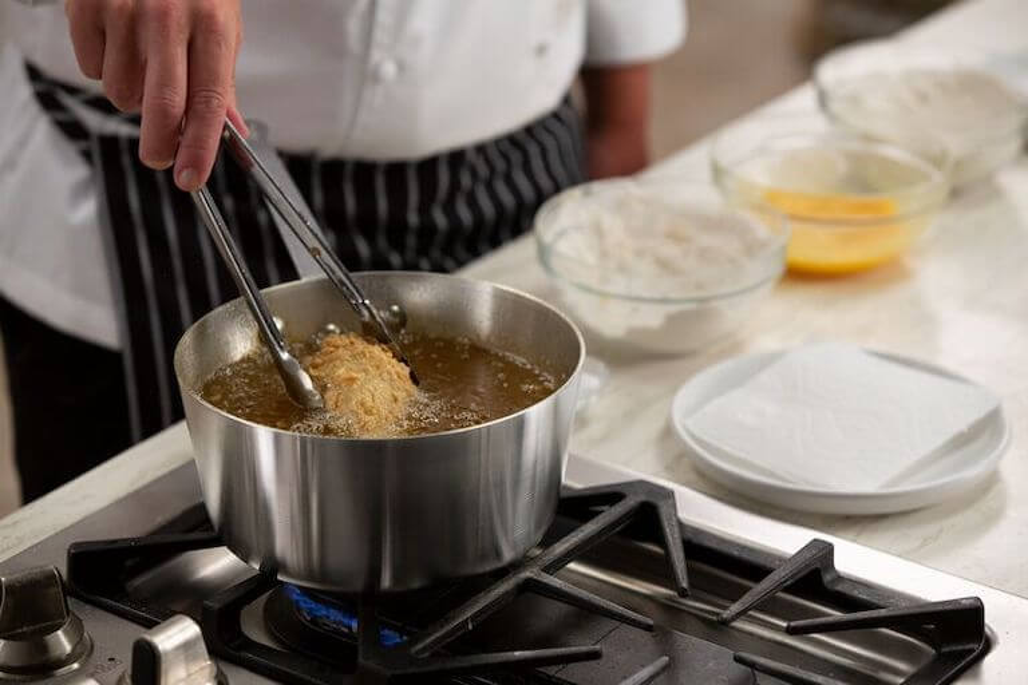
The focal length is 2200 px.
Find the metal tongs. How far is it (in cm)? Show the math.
Pixel: (315, 250)
Opposite edges: (226, 119), (323, 406)
Apparent size = √((323 − 226)² + (406 − 119)²) = 303 px
True size ≈ 17.2 cm
Depth = focal length × true size ÷ apparent size = 2200 × 17.2 ÷ 303 = 124.9 cm
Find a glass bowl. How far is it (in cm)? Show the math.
Pixel: (657, 261)
Opposite edges: (540, 250), (783, 269)
Apparent size = √((783 − 540)² + (269 − 250)²) = 244 px
True size ≈ 17.8 cm
Depth = focal length × true size ÷ apparent size = 2200 × 17.8 ÷ 244 = 160.5 cm
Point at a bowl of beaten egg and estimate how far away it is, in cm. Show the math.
Pixel: (831, 190)
Opposite edges: (711, 153), (930, 225)
Apparent size = √((930 − 711)² + (225 − 153)²) = 231 px
True size ≈ 18.5 cm
Depth = focal length × true size ÷ apparent size = 2200 × 18.5 ÷ 231 = 176.2 cm
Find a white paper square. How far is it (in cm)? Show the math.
Pixel: (841, 419)
Opposite edges: (686, 424), (996, 406)
Apparent size = √((996 − 686)² + (424 − 406)²) = 311 px
True size ≈ 20.4 cm
Depth = focal length × true size ÷ apparent size = 2200 × 20.4 ÷ 311 = 144.3 cm
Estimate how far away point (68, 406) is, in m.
1.892
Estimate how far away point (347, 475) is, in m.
1.147
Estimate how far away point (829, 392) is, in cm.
147.4
